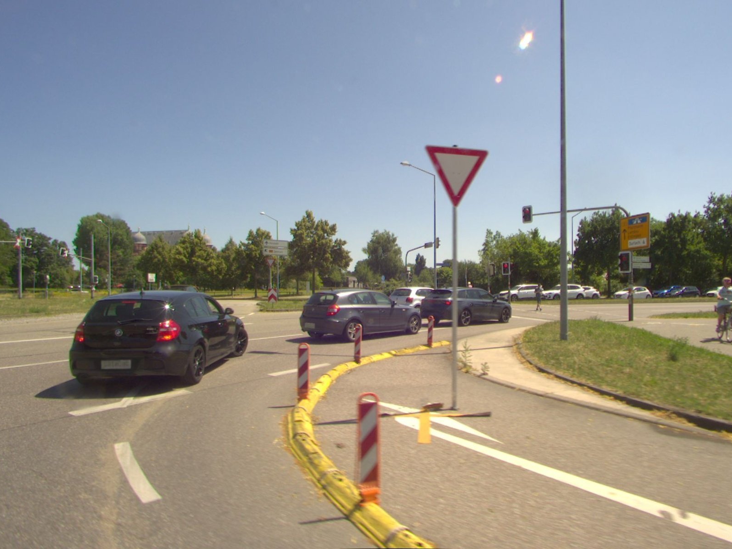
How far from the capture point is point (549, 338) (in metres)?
12.1

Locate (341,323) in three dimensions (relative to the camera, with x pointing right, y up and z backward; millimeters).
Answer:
(-650, -1264, -11972)

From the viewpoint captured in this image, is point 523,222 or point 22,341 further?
point 523,222

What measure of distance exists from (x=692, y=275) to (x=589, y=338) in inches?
2642

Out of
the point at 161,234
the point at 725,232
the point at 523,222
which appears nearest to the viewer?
the point at 523,222

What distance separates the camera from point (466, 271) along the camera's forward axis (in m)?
49.7

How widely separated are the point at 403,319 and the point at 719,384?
827 cm

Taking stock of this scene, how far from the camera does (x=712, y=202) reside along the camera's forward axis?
58581 millimetres

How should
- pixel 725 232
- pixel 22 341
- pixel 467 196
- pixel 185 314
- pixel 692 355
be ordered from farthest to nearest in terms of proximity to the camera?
pixel 725 232, pixel 22 341, pixel 692 355, pixel 185 314, pixel 467 196

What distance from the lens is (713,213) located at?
56.9m

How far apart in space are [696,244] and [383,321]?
59.1 metres

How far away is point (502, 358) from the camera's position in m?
9.27

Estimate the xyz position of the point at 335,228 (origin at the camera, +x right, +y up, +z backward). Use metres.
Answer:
(-3.59, 5.38, -54.47)

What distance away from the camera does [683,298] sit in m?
42.4

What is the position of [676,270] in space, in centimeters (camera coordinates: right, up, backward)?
(4121, 58, -5723)

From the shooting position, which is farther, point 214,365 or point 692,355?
point 692,355

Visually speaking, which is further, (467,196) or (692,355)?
(692,355)

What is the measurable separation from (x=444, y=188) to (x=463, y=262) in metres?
51.6

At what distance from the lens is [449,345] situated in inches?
451

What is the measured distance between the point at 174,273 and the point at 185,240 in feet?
44.2

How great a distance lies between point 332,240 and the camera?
54.9 meters

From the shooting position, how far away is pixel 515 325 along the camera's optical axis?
1718 cm

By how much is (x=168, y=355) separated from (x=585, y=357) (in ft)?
24.6
